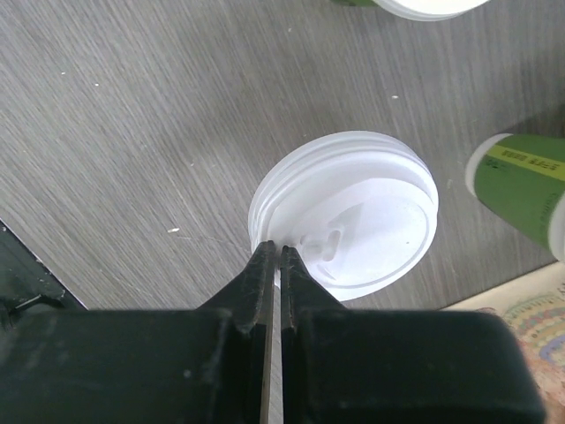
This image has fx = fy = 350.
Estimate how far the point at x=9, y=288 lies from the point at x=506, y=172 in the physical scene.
37.9 cm
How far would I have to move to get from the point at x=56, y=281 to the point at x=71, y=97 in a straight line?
14.0 cm
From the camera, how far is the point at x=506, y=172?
25.0 cm
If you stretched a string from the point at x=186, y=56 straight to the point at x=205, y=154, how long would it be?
6.4 cm
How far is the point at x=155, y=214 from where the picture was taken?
25.6 cm
